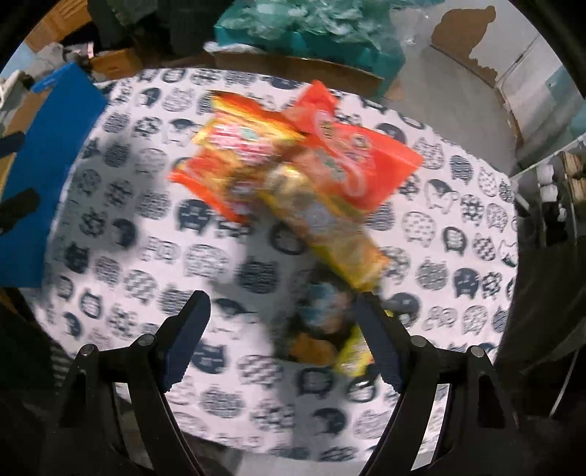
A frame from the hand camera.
Tell me which of the spot at (433, 222) and the yellow wrapper at (353, 351) sits nearer to the lens.
yellow wrapper at (353, 351)
Quick one: depth of the small dark packet at (318, 311) (centimetres)? Just the number.
17.9
Guess how far the spot at (394, 89) is from the lens. Measure in centimetres. Just the number.
39.8
